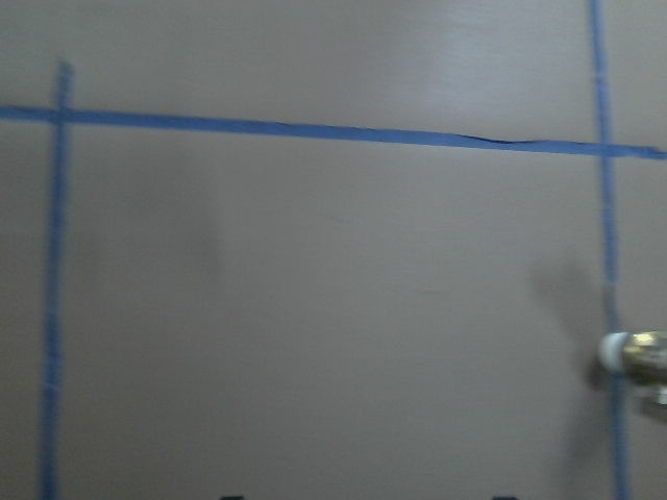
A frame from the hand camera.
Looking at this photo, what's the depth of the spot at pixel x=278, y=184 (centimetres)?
34.7 centimetres
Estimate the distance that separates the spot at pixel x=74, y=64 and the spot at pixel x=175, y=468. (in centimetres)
28.6 centimetres
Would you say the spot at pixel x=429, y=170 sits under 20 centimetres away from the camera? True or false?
false
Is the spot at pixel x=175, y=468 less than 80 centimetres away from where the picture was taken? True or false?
true
